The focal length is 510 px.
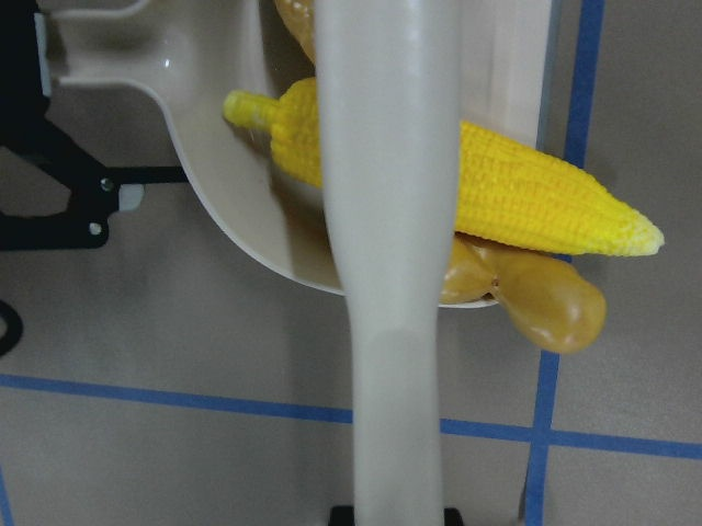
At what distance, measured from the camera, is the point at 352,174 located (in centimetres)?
12.3

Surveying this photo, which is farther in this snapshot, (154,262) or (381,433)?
(154,262)

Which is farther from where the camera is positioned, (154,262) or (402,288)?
(154,262)

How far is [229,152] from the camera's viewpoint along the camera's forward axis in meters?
0.25

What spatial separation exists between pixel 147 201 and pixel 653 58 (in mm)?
278

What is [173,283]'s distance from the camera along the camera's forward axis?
0.32m

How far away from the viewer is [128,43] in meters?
0.22

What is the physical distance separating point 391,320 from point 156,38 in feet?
0.58

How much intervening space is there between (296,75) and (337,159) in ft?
0.52

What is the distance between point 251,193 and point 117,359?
0.17m

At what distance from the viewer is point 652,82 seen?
237mm

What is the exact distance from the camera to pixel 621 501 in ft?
0.98

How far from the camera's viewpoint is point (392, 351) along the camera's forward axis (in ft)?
0.41

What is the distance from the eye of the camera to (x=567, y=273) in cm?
21.9

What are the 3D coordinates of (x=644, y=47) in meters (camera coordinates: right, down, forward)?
(0.135, -0.099, 0.234)

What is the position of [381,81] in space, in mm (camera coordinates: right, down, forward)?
(7, -42, 118)

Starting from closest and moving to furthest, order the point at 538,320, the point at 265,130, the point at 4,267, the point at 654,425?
1. the point at 538,320
2. the point at 265,130
3. the point at 654,425
4. the point at 4,267

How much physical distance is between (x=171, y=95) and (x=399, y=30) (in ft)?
0.48

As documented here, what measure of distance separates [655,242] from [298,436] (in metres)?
0.23

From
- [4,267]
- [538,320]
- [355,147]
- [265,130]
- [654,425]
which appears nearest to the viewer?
[355,147]

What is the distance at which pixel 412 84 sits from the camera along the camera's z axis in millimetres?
118

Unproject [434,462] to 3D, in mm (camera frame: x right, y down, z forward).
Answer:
(21, 52, 130)

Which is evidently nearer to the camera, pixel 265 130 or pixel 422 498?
pixel 422 498
